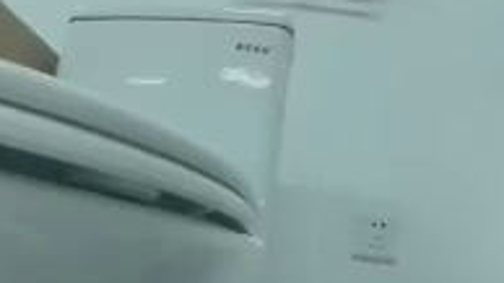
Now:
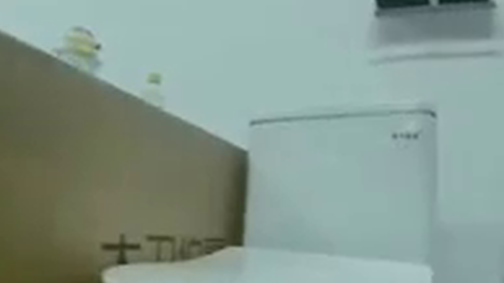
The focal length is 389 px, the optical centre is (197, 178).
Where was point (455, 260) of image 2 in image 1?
[298, 228]
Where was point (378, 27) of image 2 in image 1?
out of view
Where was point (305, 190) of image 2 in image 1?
[120, 103]
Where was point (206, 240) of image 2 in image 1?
out of view
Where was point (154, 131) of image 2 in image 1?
out of view
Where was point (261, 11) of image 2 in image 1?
out of view
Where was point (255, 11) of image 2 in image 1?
out of view
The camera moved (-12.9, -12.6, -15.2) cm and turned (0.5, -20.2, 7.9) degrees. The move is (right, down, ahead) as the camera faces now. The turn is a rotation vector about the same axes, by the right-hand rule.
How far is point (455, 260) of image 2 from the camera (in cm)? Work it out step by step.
Same point in image 1: (298, 228)
Lens distortion: too large to triangulate
Depth ~ 76.6 cm
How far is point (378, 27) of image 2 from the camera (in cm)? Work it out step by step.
Same point in image 1: out of view, so can't triangulate
Depth ~ 92.7 cm
